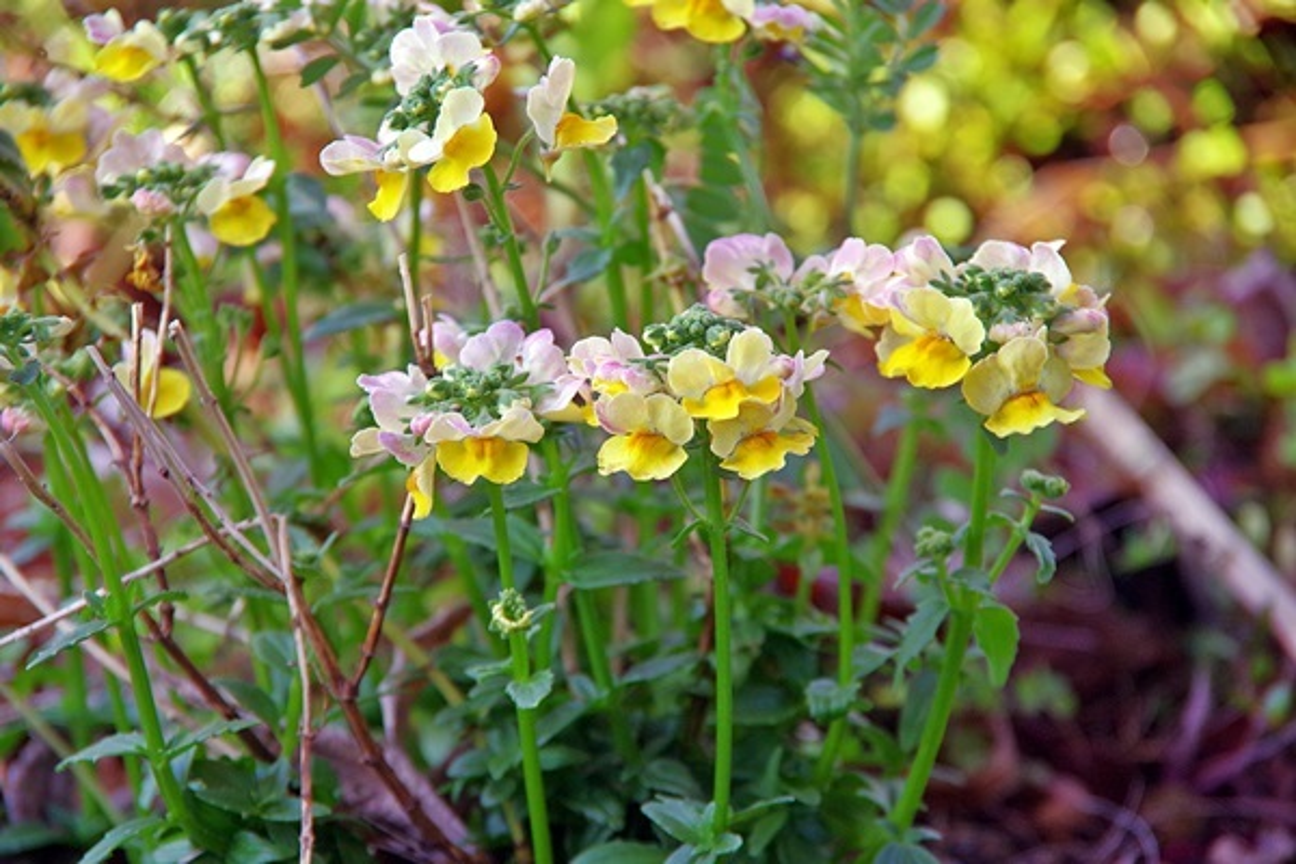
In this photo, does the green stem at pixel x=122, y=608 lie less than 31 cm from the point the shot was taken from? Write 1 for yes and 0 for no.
0
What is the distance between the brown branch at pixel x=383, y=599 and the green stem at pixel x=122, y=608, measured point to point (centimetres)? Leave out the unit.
4.5
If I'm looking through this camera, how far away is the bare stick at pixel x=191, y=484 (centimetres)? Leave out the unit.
42.9
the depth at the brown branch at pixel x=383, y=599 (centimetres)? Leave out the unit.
42.1
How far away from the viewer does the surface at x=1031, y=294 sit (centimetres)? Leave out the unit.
39.2
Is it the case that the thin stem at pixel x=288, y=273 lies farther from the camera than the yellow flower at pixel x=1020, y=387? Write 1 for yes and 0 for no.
1
